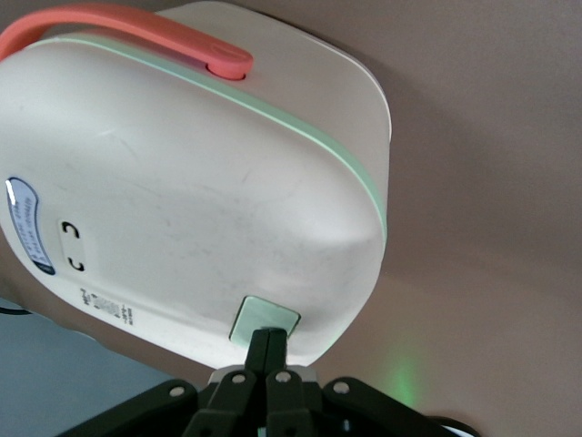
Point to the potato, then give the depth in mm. not in view
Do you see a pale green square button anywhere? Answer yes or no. yes
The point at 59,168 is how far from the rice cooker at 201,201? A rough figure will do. 56 mm
